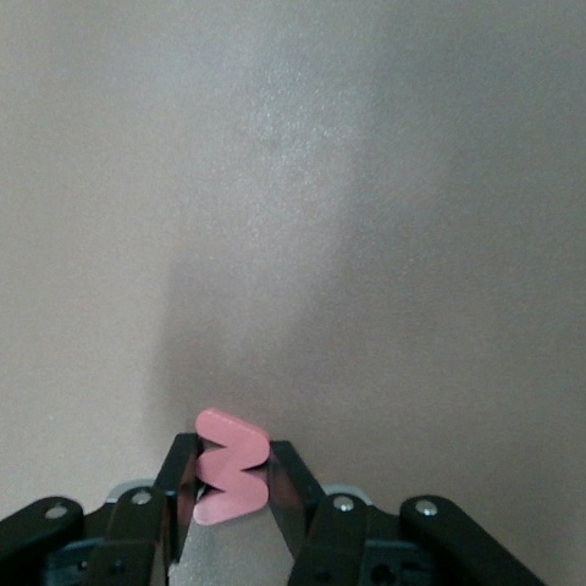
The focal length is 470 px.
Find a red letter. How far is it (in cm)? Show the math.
Position in the image: (231, 470)
Opposite edges: (230, 518), (233, 416)
Size in the image = √((233 − 230)² + (518 − 416)²) = 102 px
Physical size ≈ 3.2 cm
Depth = focal length × physical size ÷ size in the image = 470 × 3.2 ÷ 102 = 14.7 cm
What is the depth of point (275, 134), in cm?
16.2
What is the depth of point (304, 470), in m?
0.136
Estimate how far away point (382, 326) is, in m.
0.154
